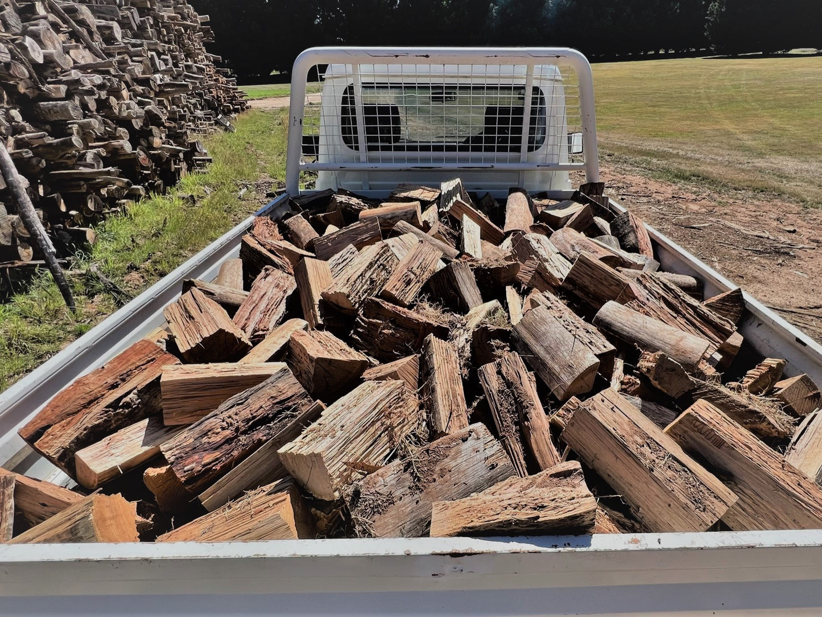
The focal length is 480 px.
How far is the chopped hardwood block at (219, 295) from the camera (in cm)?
203.9
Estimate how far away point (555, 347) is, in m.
1.60
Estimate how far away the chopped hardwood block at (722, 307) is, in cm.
194.6
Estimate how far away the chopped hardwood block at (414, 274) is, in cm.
206.8
